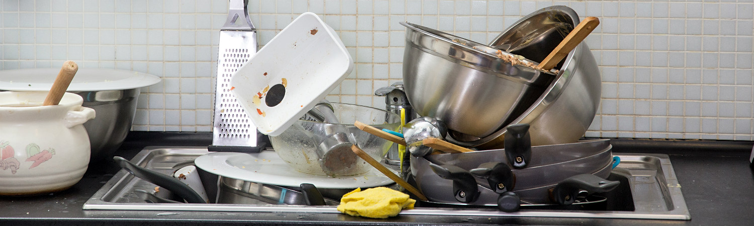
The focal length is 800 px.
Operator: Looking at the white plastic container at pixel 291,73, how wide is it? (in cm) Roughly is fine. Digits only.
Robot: 12
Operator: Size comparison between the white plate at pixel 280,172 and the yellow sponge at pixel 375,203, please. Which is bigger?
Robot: white plate
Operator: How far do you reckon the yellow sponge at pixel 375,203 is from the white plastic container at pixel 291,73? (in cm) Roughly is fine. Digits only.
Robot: 32
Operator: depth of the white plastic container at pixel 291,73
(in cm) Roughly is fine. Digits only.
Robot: 130
